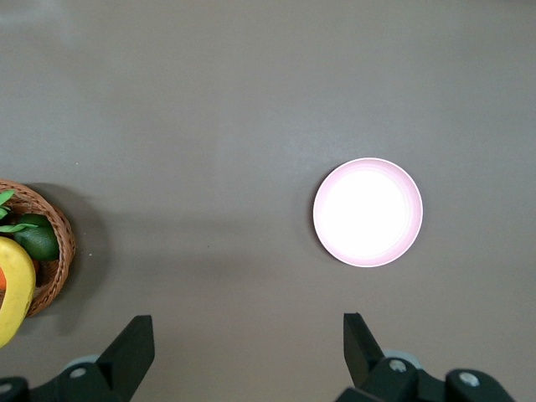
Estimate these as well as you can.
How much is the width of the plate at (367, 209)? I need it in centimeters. ~19.8 cm
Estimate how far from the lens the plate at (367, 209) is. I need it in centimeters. ~59.3 cm
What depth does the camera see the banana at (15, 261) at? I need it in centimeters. ~49.5 cm
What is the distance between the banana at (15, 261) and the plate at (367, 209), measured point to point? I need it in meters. ~0.584 m
